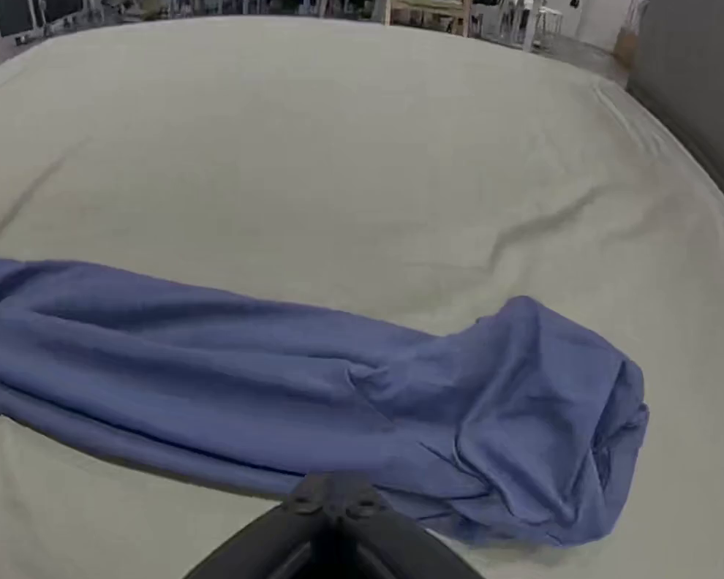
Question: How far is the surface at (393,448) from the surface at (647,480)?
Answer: It comes to 19.3 centimeters.

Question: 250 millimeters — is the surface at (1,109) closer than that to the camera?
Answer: no

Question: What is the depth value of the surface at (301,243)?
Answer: 36.1 centimeters or so.

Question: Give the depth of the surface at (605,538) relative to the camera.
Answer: I'd say 20.4 centimeters.

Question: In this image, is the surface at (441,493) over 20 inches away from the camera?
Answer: no

